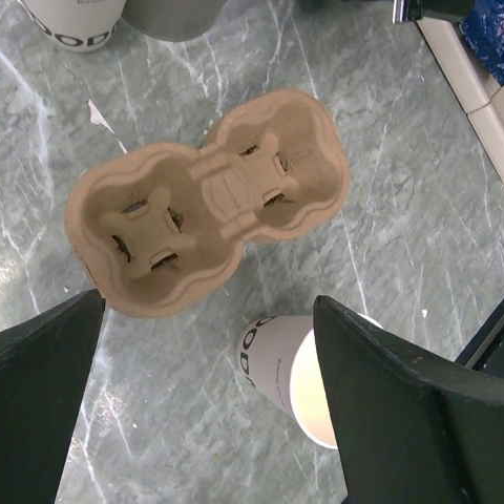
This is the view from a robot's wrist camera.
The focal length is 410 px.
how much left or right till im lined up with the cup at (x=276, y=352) 4.3 centimetres to the right
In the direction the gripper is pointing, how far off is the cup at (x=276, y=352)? 4.7 centimetres
